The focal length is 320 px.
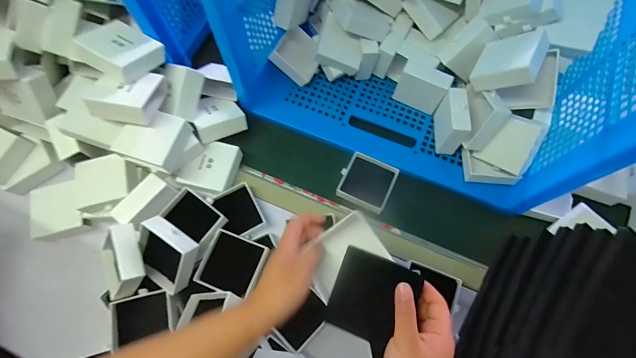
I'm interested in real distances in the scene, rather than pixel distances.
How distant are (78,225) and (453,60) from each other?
28.97 inches

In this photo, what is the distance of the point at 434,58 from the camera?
593 mm

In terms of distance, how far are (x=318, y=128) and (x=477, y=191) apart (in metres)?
0.323

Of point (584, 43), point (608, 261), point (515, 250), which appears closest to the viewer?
point (608, 261)

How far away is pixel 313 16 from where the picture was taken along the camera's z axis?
0.703 m

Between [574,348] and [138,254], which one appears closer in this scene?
[574,348]

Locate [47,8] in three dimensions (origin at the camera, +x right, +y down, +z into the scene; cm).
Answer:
(-44.5, -28.2, 52.9)

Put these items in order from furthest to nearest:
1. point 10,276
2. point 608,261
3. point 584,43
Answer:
point 10,276, point 584,43, point 608,261

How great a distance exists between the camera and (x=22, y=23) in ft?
1.725

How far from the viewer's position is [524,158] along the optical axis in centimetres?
53.7

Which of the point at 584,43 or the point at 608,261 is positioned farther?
the point at 584,43

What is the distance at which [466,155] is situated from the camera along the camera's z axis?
596 mm

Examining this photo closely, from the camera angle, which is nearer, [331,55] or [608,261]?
[608,261]

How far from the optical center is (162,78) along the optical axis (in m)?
0.571

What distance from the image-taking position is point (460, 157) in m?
0.621

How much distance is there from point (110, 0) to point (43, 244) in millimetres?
434

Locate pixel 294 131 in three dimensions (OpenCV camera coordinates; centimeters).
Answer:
(-4.6, -9.2, 62.6)

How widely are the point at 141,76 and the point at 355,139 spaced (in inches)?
15.68

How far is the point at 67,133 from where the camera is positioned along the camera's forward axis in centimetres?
54.3

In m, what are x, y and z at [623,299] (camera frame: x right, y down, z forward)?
(0.319, 0.126, 0.336)

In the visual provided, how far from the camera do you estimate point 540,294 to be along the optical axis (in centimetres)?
37.3

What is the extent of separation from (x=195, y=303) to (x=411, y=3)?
2.103 ft

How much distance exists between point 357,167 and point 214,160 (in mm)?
269
